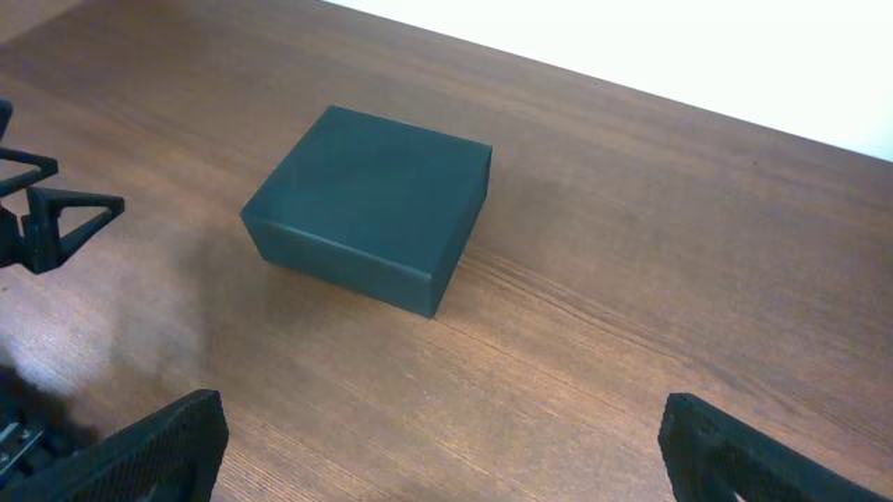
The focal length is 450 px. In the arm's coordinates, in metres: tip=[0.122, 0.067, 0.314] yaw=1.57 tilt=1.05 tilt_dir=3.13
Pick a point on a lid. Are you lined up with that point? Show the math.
Lid: pixel (377, 166)
Going straight down, the gripper lands: below the picture
Gap right in the picture ≈ -0.068 m
Gap up in the picture ≈ 0.322 m
Picture right, in the arm's axes = (cos(yaw), sin(yaw)) = (cos(1.57), sin(1.57)) = (0.001, 1.000)
Picture up, in the arm's axes = (-sin(yaw), cos(yaw)) = (-1.000, 0.001)
Move = gap right × picture right + gap up × picture up = -0.068 × (0.001, 1.000) + 0.322 × (-1.000, 0.001) = (-0.322, -0.068) m
Goal = tip + move = (0.122, 0.067) + (-0.322, -0.068) = (-0.200, -0.001) m
Distance to move = √((-0.322)² + (-0.068)²) = 0.329 m
Lined up (within 0.02 m)? 0.329 ≥ 0.02, so no
